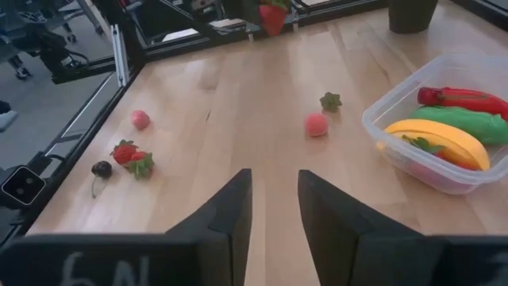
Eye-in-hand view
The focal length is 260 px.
### Suppose you drive the end effector forward by 10 cm. Would you still come up short of the red pepper seen at 475,100? Return a boolean.
true

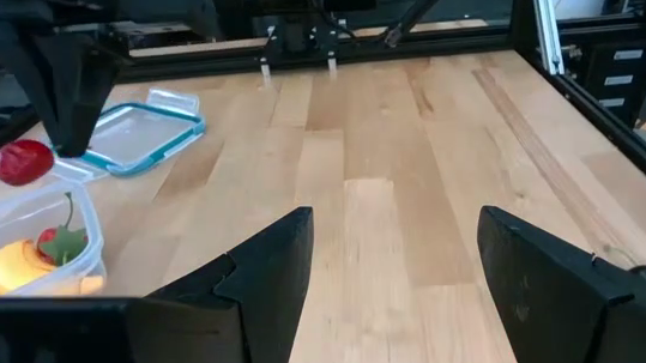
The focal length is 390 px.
### Suppose you drive the end effector forward by 4.5 cm. Would you still come up short of the red pepper seen at 22,163? Return a boolean.
true

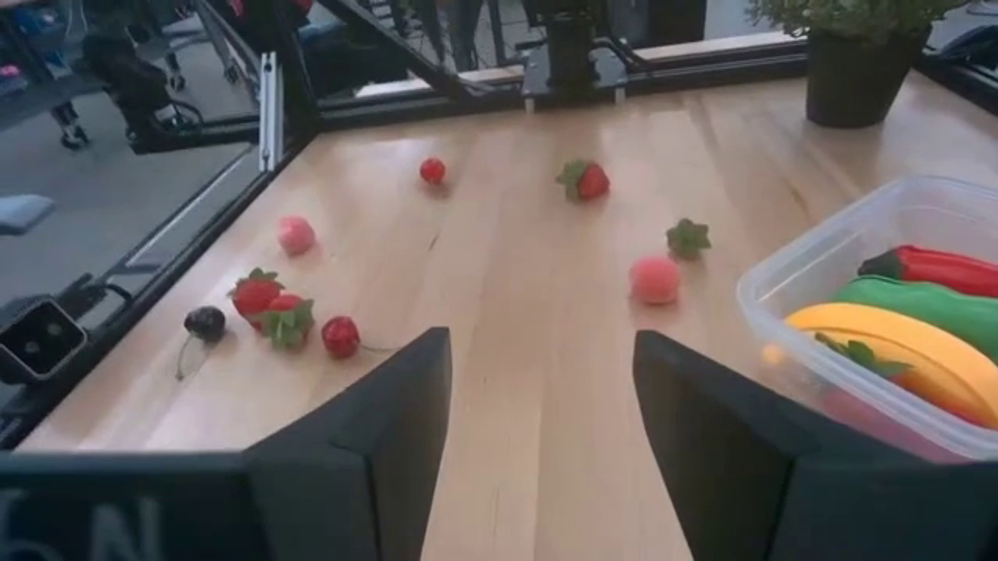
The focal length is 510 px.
### Suppose you drive the end effector forward by 30 cm. Would you still come up short of the red pepper seen at 964,273? Return a boolean.
false

